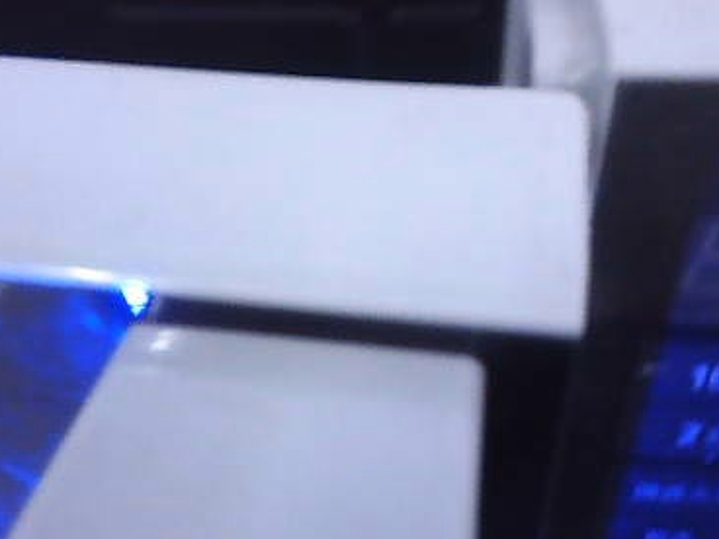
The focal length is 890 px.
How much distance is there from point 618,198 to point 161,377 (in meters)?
0.068

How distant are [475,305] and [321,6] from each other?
0.240 feet

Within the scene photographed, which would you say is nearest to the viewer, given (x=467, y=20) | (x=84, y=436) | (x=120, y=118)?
(x=84, y=436)

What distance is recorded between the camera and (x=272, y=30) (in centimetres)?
13.3

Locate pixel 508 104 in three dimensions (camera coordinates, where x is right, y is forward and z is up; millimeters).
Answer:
(13, 80, 15)

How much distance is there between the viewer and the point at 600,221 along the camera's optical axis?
0.113 m

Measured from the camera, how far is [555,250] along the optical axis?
7.2 centimetres

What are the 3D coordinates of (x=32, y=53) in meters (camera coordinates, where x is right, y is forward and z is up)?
(-0.050, 0.138, 0.033)

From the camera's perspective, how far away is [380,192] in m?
0.074

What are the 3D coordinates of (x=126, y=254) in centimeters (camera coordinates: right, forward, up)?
(-1.9, 7.3, 0.1)

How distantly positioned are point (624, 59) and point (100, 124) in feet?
0.185

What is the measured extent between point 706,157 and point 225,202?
0.061 m

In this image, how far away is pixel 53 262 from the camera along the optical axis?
7.3 centimetres

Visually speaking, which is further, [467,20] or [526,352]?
[467,20]

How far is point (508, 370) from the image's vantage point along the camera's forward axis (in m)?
0.073

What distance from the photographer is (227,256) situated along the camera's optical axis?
71 mm

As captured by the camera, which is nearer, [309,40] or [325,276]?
[325,276]

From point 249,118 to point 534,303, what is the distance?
31 mm

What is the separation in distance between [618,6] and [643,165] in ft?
0.061

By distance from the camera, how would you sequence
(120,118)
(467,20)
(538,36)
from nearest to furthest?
(120,118) < (538,36) < (467,20)

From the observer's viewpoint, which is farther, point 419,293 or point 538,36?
point 538,36

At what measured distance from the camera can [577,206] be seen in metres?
0.073

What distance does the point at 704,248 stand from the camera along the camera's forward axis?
0.115 meters
